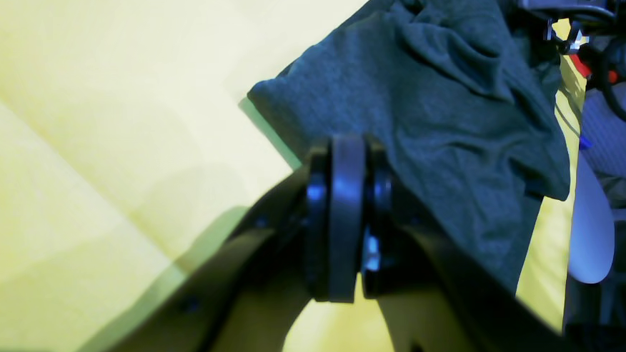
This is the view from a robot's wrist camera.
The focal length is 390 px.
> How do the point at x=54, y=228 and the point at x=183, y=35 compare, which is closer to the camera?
The point at x=54, y=228.
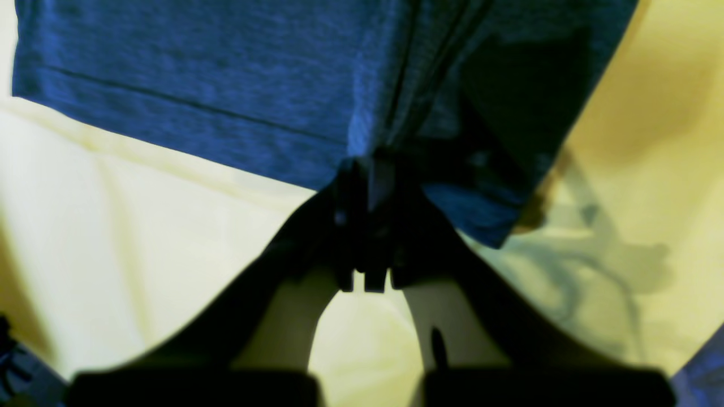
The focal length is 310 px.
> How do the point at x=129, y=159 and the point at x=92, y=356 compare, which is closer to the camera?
The point at x=129, y=159.
